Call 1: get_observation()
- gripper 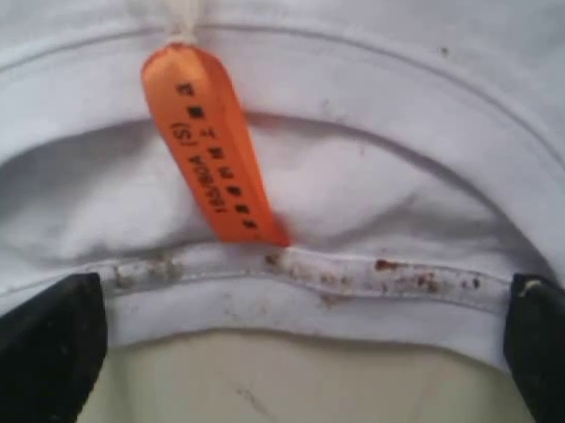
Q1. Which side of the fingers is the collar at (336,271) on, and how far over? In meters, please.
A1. right by 0.006 meters

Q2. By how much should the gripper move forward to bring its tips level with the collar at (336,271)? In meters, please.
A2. 0.009 meters

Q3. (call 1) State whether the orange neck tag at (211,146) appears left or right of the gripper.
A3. left

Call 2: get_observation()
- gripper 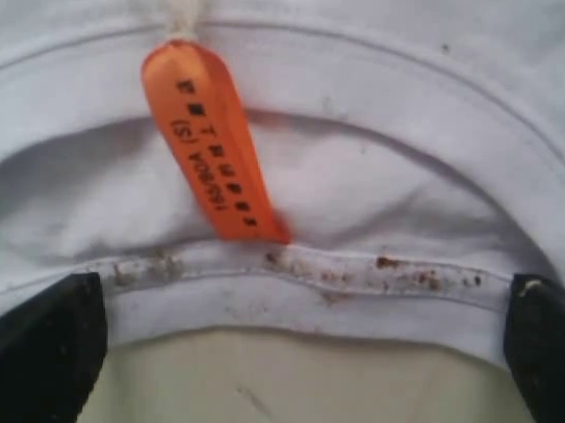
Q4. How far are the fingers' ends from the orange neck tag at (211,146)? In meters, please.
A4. 0.045 meters

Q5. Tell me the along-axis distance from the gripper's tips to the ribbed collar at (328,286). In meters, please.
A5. 0.010 meters

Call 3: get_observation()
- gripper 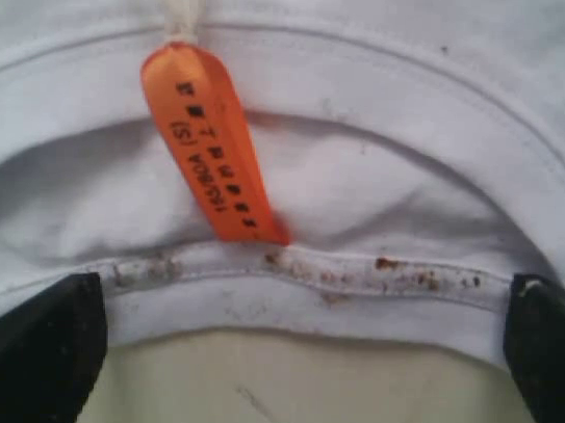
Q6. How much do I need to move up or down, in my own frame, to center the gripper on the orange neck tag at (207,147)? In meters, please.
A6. up by 0.040 meters

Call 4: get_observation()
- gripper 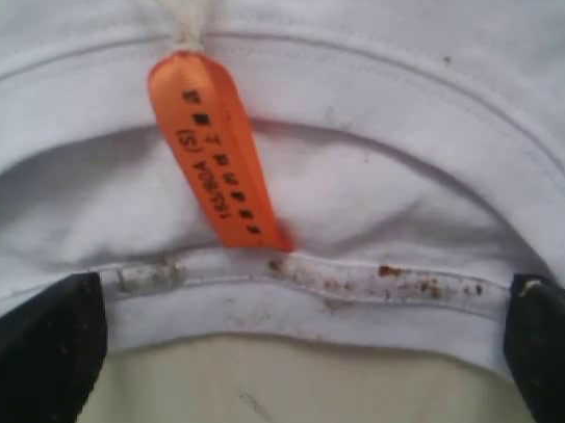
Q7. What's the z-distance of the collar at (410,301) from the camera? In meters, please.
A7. 0.131 meters

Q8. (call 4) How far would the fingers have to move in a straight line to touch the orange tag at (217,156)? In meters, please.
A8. 0.042 meters

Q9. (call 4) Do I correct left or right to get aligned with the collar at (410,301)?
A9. right

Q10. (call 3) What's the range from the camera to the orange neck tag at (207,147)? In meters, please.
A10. 0.107 meters

